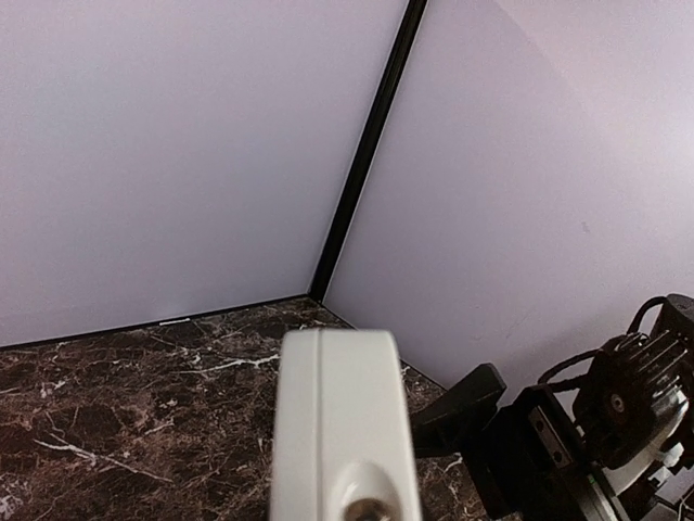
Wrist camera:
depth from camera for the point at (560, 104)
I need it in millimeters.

574 millimeters

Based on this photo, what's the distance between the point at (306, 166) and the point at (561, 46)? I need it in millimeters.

580 millimeters

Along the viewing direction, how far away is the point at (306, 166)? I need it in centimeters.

74.1 centimeters

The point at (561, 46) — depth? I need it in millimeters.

550 millimeters

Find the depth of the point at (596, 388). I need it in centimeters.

11.6 centimeters

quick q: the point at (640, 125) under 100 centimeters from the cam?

Yes

